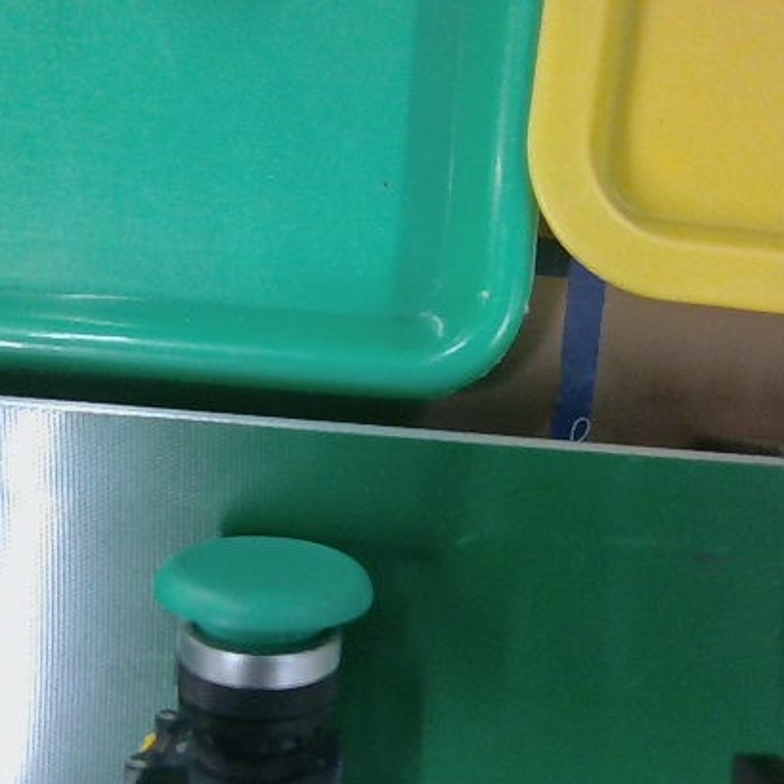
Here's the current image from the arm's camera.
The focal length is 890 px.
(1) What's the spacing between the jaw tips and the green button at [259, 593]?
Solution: 1.9 in
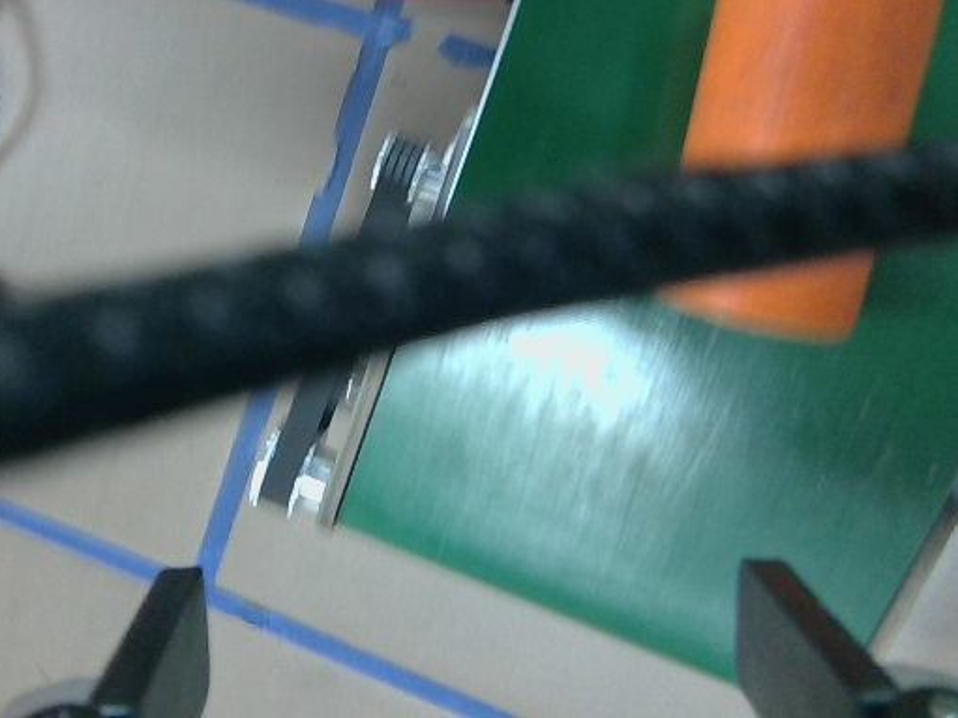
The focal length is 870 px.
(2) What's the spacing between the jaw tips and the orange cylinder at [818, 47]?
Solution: 5.6 in
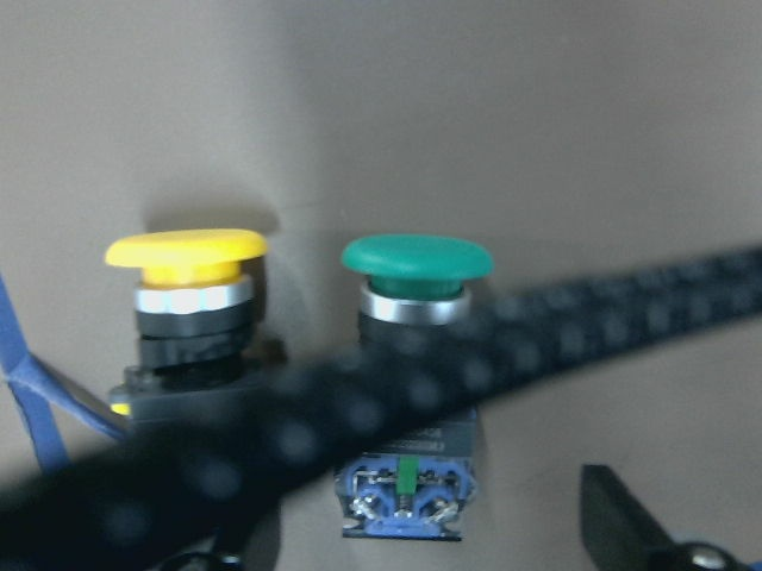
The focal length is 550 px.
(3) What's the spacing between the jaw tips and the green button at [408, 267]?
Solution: 2.6 in
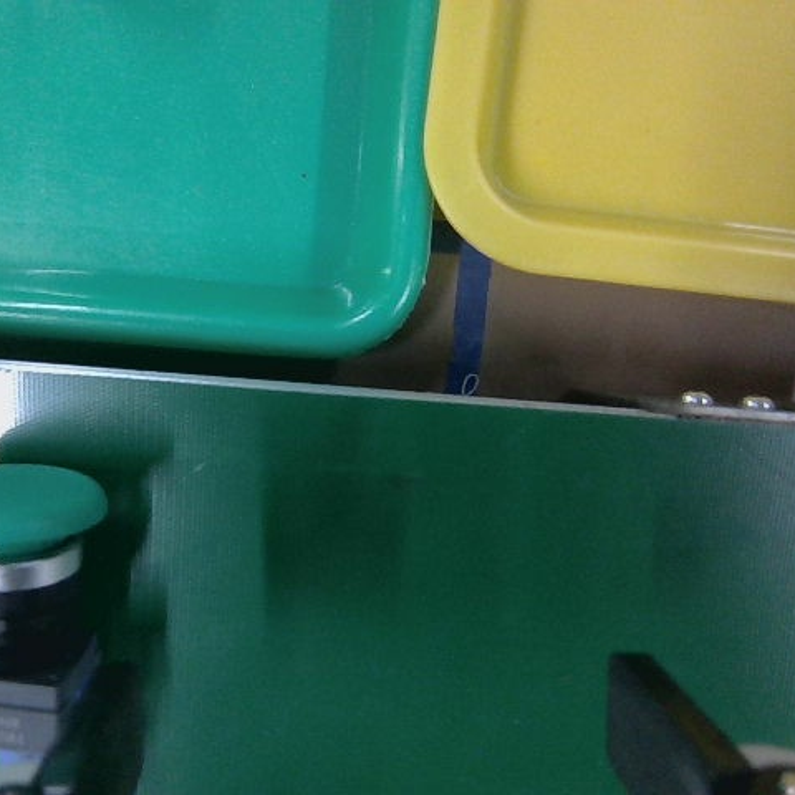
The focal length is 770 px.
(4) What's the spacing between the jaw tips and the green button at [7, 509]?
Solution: 3.2 in
